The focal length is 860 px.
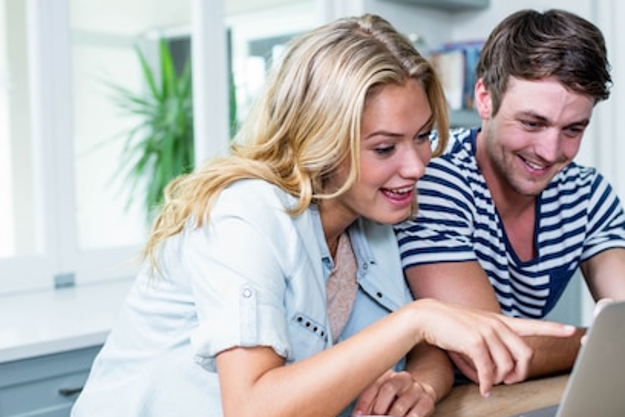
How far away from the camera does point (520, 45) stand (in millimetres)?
1454

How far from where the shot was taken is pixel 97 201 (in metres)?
2.99

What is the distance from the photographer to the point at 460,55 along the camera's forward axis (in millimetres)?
3689

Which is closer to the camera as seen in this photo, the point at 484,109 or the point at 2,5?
the point at 484,109

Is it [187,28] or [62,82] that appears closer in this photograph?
[62,82]

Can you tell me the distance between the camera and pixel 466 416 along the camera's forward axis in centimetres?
111

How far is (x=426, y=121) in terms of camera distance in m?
1.25

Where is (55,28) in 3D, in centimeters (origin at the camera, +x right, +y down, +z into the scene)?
(-79, -55, 271)

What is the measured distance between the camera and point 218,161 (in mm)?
1241

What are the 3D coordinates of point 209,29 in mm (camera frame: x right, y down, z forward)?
(-371, -643, 3146)

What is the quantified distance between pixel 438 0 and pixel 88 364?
2383 mm

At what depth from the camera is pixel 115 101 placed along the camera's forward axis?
3.06 metres

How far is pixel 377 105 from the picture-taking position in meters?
1.18

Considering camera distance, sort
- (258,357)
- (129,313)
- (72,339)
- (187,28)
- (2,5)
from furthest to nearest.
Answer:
(187,28), (2,5), (72,339), (129,313), (258,357)

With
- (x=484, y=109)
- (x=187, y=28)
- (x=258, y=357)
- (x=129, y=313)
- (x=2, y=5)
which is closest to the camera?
(x=258, y=357)

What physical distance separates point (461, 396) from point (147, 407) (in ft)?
1.44

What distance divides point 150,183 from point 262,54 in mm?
718

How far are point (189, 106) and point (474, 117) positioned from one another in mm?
1221

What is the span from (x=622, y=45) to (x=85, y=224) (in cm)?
235

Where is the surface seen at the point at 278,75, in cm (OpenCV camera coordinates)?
(-5, -19, 125)

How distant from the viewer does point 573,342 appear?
4.29 feet

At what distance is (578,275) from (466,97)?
2.92 feet

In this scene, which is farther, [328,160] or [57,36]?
[57,36]
